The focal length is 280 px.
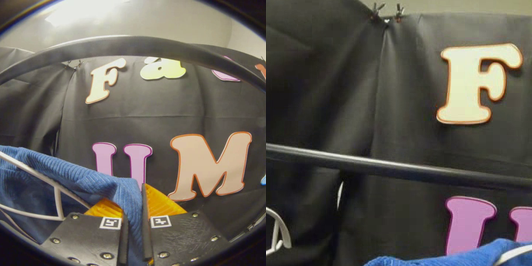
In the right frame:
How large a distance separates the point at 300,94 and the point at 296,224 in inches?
15.79

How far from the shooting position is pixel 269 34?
60.0cm

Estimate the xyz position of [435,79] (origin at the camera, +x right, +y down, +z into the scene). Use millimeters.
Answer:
(124, -207, 921)

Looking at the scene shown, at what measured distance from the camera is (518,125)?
2.423ft

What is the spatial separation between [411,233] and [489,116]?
44.4 cm

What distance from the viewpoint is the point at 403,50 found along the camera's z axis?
1.037 metres

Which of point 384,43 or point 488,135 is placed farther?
point 384,43

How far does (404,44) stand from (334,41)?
0.321m

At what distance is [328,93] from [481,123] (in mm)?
464

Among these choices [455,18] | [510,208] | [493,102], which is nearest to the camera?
[510,208]

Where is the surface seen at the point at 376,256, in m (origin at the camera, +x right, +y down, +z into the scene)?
(-0.066, 0.417, 0.750)

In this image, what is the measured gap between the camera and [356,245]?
793 millimetres

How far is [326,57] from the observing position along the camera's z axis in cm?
79.8

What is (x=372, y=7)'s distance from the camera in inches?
42.99

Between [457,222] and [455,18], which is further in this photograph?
[455,18]

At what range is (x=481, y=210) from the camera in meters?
0.672

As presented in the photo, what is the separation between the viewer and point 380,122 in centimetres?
95.4

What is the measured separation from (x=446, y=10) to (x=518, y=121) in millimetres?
752

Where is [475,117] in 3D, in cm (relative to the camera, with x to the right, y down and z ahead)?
(22.7, -5.4, 81.1)

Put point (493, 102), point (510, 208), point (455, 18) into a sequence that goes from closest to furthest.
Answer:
point (510, 208), point (493, 102), point (455, 18)

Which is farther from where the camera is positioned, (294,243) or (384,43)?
(384,43)

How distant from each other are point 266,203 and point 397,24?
93.9 cm

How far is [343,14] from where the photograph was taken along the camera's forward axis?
2.809 feet
